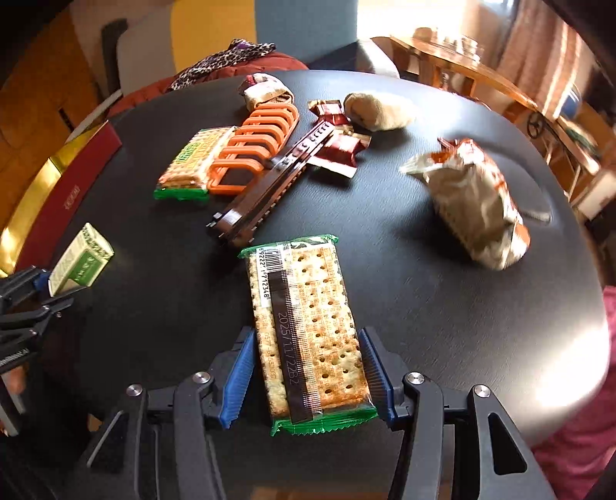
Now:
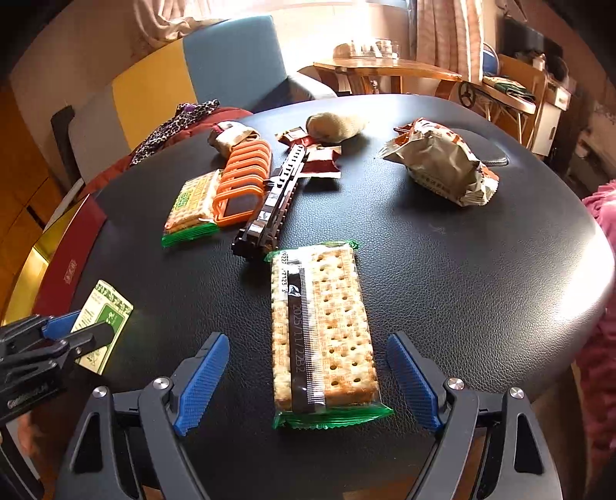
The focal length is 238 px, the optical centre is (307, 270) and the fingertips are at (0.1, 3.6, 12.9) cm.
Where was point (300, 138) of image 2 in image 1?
[332, 114]
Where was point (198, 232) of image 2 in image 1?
[188, 195]
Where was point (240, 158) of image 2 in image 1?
[258, 121]
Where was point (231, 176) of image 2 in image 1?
[240, 141]
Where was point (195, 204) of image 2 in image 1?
[194, 162]
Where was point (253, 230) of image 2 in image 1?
[228, 218]
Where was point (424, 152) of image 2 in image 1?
[455, 185]
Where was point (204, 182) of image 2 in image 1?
[214, 138]
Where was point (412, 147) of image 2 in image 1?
[444, 174]
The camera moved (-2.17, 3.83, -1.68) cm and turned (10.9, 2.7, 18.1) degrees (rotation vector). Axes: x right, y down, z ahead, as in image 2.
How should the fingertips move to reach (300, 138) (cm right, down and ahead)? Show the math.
In image 1: (332, 114)
Lens distortion: too large to triangulate
Depth by eye ≈ 25.3 cm
Right of the camera ≈ -0.8 cm
Down from the camera ≈ -15.8 cm
Offset = (right, down, depth) − fingertips = (-0.8, -15.8, 25.3) − (0.1, 3.6, 12.9) = (-0.9, -19.4, 12.4) cm
Is that point where the fingertips would close? no
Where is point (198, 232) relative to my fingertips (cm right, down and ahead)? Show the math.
In image 1: (188, 195)
Lens distortion: large, but it has little effect on this depth
Without the rotation = (188, 195) rotated by (-10.9, -2.7, -18.1) degrees = (167, 282)
Disparity in y = 282 − 232 = 50 px
Pixels from centre = 282 − 270 = 12 px
Depth = (focal length × move down − pixels from centre × move ahead) / disparity = (238 × 3.83 − 12 × (-1.68)) / 50 = (911.54 − (-20.16)) / 50 = 931.7 / 50 = 18.6 cm
Right of the camera ≈ -9.3 cm
Down from the camera ≈ -3.2 cm
Offset = (right, down, depth) − fingertips = (-9.3, -3.2, 18.6) − (0.1, 3.6, 12.9) = (-9.4, -6.8, 5.7) cm
Is that point where the fingertips would close? no
